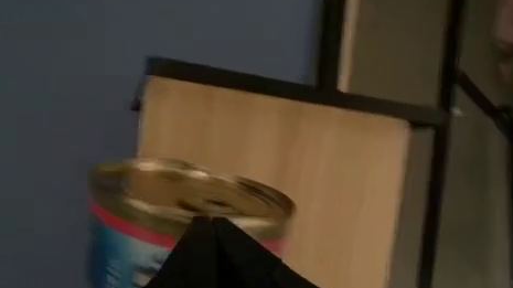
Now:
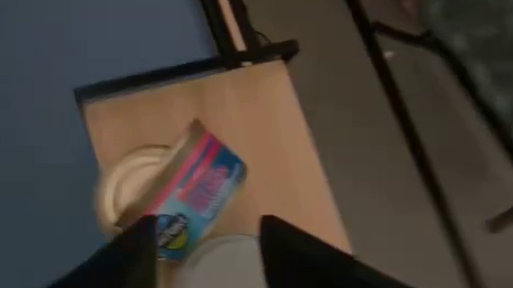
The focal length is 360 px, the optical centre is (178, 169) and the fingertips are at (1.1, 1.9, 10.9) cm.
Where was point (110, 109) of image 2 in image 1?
[182, 93]
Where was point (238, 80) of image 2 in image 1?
[348, 122]
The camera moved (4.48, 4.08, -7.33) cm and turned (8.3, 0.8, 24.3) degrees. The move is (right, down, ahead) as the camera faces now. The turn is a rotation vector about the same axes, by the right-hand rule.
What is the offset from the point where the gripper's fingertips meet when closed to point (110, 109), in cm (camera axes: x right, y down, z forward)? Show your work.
Same point in image 1: (182, 93)
Lens distortion: small
With the camera's turn undone = (182, 93) rotated by (-8.3, -0.8, -24.3) degrees = (157, 151)
Parallax in x = 157 - 110 = 47 px
Pixels from centre = 157 - 178 = -21 px
Depth = (focal length × move right - pixels from centre × move ahead) / parallax = (360 × 4.48 - (-21) × (-7.33)) / 47 = (1612.8 - 153.93) / 47 = 1458.87 / 47 = 31.0 cm
Right of the camera = (x - centre x) × depth / focal length = (110 - 178) × 31.0 / 360 = -5.9 cm
Down from the camera = (y - centre y) × depth / focal length = (109 - 169) × 31.0 / 360 = -5.2 cm
From the fingertips = (right, down, depth) - fingertips = (-5.9, -5.2, 31.0) - (1.1, 1.9, 10.9) = (-7.0, -7.1, 20.1) cm
Between the fingers? no
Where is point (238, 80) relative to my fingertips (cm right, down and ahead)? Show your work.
Same point in image 1: (348, 122)
Lens distortion: small
With the camera's turn undone = (348, 122) rotated by (-8.3, -0.8, -24.3) degrees = (316, 110)
Parallax in x = 316 - 238 = 78 px
Pixels from centre = 316 - 178 = 138 px
Depth = (focal length × move right - pixels from centre × move ahead) / parallax = (360 × 4.48 - 138 × (-7.33)) / 78 = (1612.8 - (-1011.54)) / 78 = 2624.34 / 78 = 33.6 cm
Right of the camera = (x - centre x) × depth / focal length = (238 - 178) × 33.6 / 360 = 5.6 cm
Down from the camera = (y - centre y) × depth / focal length = (80 - 169) × 33.6 / 360 = -8.3 cm
From the fingertips = (right, down, depth) - fingertips = (5.6, -8.3, 33.6) - (1.1, 1.9, 10.9) = (4.5, -10.2, 22.7) cm
Between the fingers? no
